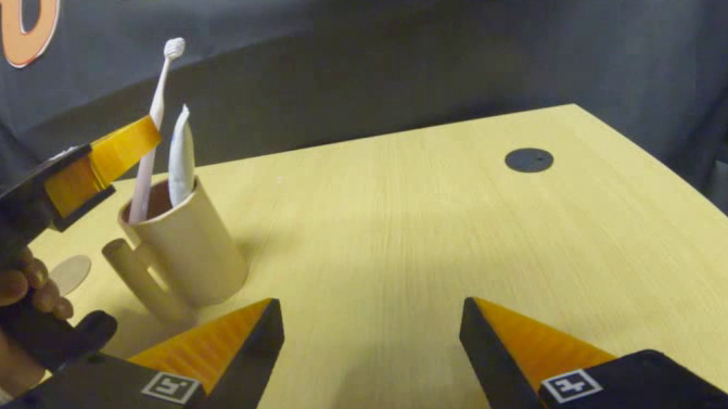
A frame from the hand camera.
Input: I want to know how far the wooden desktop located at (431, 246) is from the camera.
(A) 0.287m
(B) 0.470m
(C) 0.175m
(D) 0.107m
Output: (A)
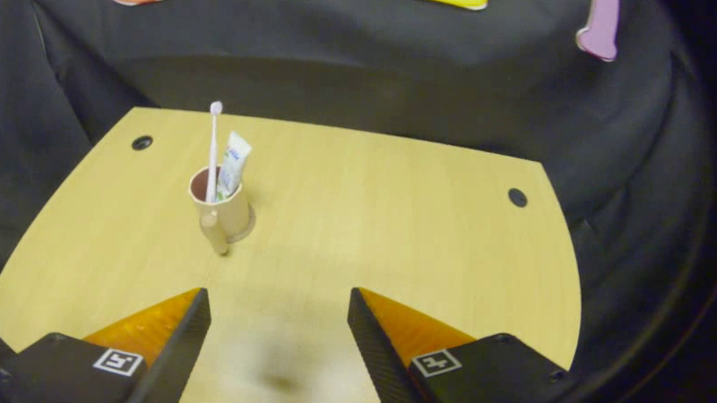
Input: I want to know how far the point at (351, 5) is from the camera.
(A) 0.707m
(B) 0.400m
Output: (B)
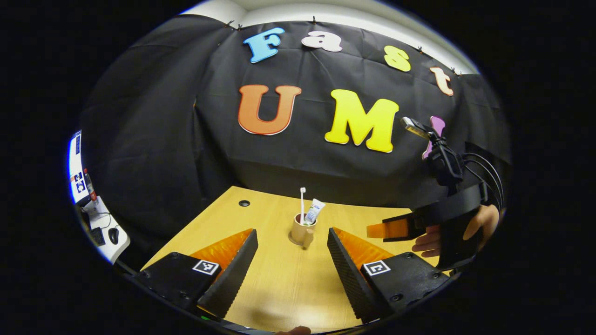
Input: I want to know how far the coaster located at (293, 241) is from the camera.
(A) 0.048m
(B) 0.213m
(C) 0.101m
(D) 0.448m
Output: (D)
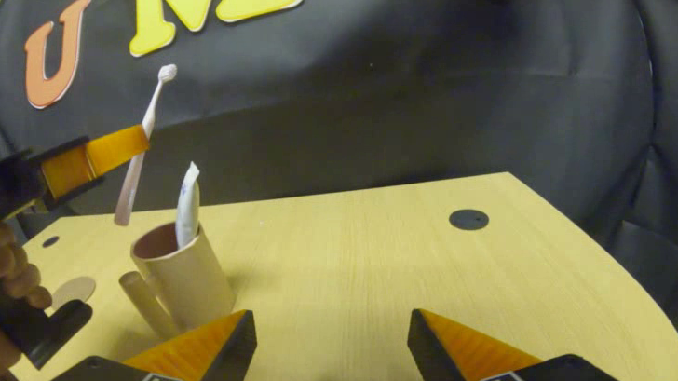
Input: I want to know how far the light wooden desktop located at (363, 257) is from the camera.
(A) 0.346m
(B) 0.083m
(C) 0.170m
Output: (A)
